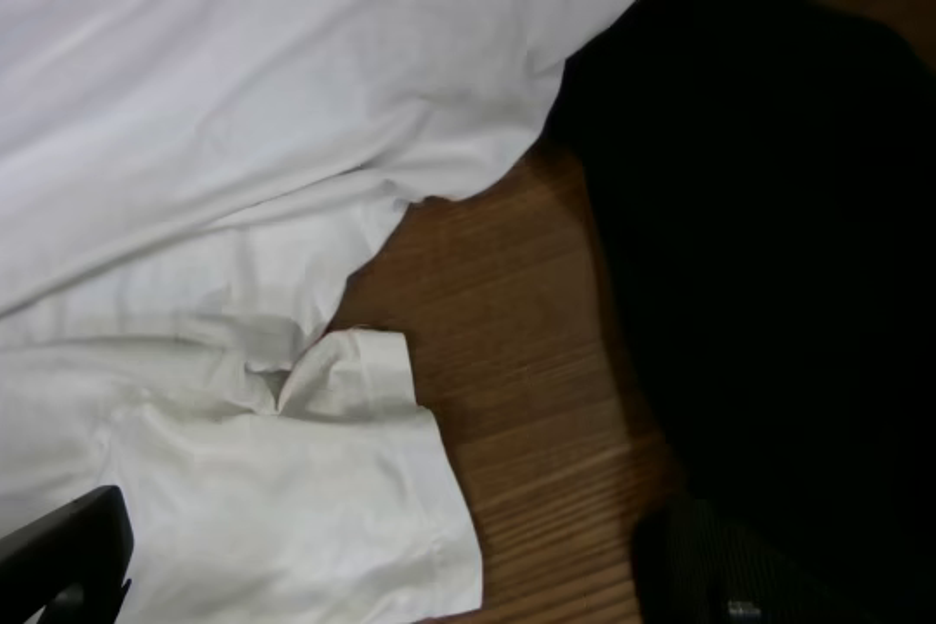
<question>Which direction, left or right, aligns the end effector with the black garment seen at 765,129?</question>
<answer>Right</answer>
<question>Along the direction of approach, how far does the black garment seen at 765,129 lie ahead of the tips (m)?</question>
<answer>0.208 meters</answer>
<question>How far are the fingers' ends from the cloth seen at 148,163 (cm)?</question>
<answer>24.4 centimeters</answer>
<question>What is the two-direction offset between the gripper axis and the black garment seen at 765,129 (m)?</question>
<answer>Right 0.168 meters and up 0.039 meters</answer>
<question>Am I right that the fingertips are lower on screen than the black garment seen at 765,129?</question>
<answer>Yes</answer>
